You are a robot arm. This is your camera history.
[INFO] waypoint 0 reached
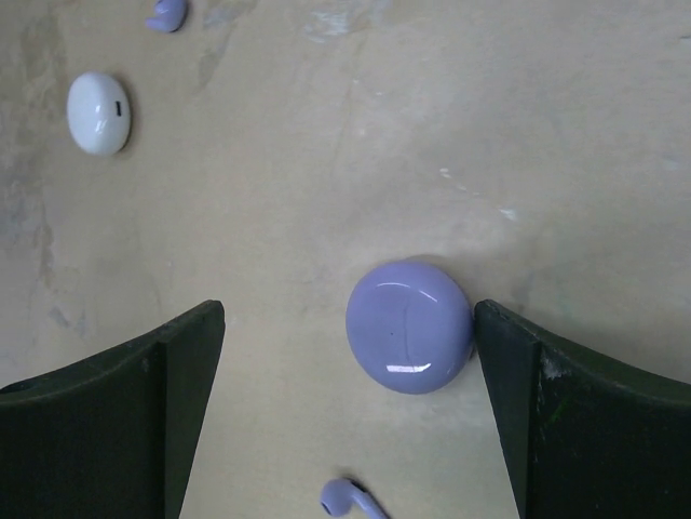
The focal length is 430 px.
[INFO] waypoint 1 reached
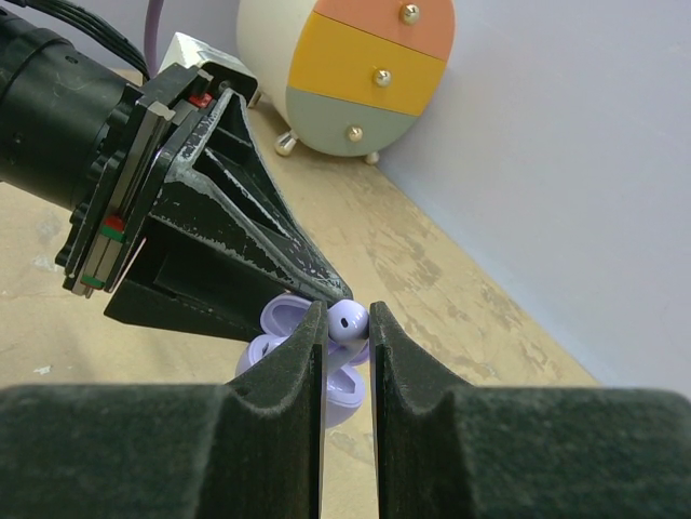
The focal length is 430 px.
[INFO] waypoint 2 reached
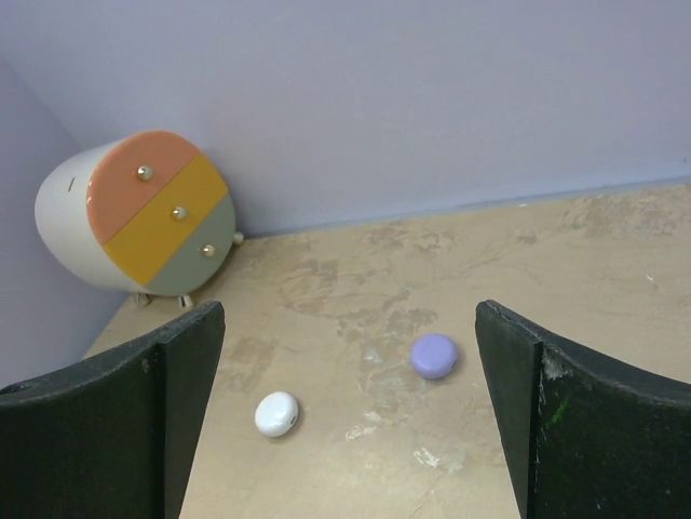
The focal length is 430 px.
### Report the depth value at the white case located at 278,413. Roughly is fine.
The white case located at 278,413 lies at roughly 46 cm from the camera.

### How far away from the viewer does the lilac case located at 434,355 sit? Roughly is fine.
The camera is separated from the lilac case located at 434,355 by 43 cm.

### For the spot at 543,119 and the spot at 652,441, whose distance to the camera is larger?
Between the spot at 543,119 and the spot at 652,441, the more distant from the lens is the spot at 543,119.

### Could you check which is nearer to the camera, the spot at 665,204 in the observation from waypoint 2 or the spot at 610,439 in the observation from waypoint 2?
Of the spot at 665,204 in the observation from waypoint 2 and the spot at 610,439 in the observation from waypoint 2, nearest the camera position is the spot at 610,439 in the observation from waypoint 2.

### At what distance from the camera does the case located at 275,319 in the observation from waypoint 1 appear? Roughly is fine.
The depth of the case located at 275,319 in the observation from waypoint 1 is 16 cm.

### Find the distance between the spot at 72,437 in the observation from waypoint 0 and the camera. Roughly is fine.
The distance between the lens and the spot at 72,437 in the observation from waypoint 0 is 7 cm.

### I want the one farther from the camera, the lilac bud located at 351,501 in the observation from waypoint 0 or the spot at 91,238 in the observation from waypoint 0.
Between the lilac bud located at 351,501 in the observation from waypoint 0 and the spot at 91,238 in the observation from waypoint 0, the one lying at greater depth is the spot at 91,238 in the observation from waypoint 0.

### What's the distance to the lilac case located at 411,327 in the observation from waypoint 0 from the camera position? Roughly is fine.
Looking through the camera, the lilac case located at 411,327 in the observation from waypoint 0 is about 15 cm away.

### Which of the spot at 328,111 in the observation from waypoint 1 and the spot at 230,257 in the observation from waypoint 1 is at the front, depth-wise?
Of the two, the spot at 328,111 in the observation from waypoint 1 and the spot at 230,257 in the observation from waypoint 1, the one nearest the camera is the spot at 230,257 in the observation from waypoint 1.

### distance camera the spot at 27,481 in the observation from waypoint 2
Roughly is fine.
Seen from the camera, the spot at 27,481 in the observation from waypoint 2 lies at a depth of 6 cm.

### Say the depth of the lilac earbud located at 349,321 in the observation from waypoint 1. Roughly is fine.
Relative to the camera, the lilac earbud located at 349,321 in the observation from waypoint 1 sits at a depth of 14 cm.

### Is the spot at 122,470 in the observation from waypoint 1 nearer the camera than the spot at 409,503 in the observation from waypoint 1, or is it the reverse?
Looking at the spot at 122,470 in the observation from waypoint 1 and the spot at 409,503 in the observation from waypoint 1, the camera sits closer to the spot at 122,470 in the observation from waypoint 1.

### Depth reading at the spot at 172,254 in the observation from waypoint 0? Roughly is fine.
Along the camera's viewing axis, the spot at 172,254 in the observation from waypoint 0 is 26 cm out.

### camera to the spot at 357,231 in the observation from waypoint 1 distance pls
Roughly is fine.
The spot at 357,231 in the observation from waypoint 1 lies at roughly 50 cm from the camera.

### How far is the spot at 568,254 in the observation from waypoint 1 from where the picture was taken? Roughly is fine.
The estimated depth of the spot at 568,254 in the observation from waypoint 1 from the camera is 52 cm.

